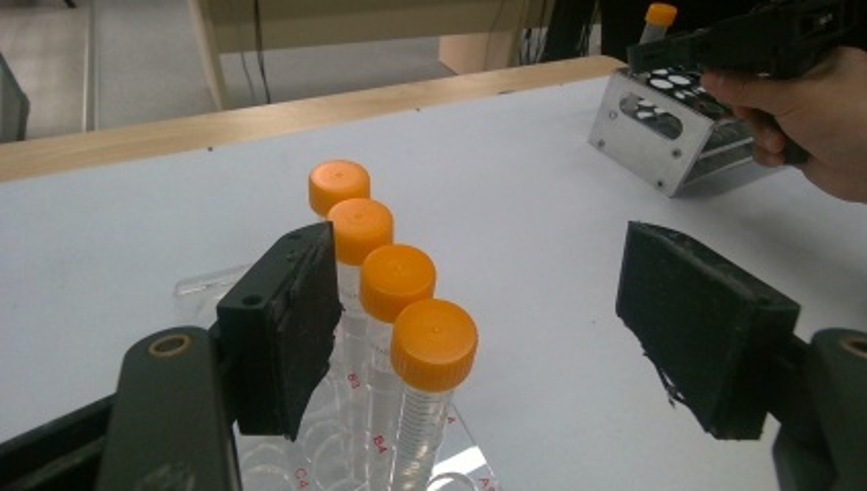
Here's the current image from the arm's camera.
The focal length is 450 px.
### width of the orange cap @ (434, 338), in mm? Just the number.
20

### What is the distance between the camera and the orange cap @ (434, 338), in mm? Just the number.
106

